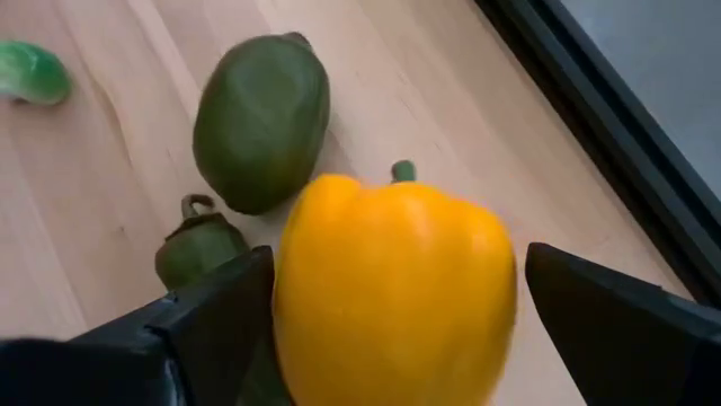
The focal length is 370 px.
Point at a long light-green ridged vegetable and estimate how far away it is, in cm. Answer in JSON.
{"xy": [34, 73], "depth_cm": 17.1}
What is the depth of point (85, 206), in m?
0.180
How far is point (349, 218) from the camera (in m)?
0.102
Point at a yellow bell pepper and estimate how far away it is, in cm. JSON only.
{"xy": [394, 299], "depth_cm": 9.3}
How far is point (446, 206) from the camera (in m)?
0.103
